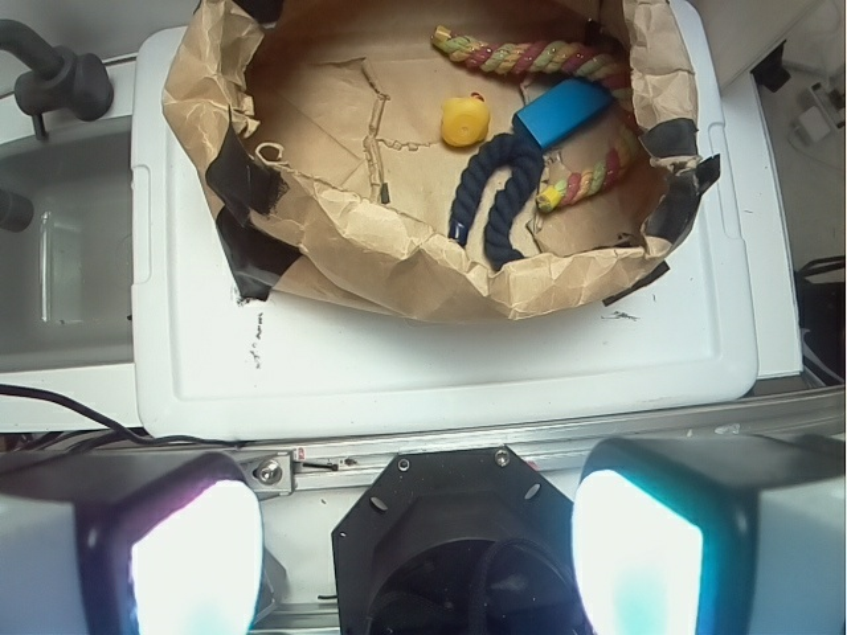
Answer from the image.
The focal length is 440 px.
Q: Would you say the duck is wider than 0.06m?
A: No
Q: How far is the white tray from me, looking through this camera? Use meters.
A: Roughly 0.274m
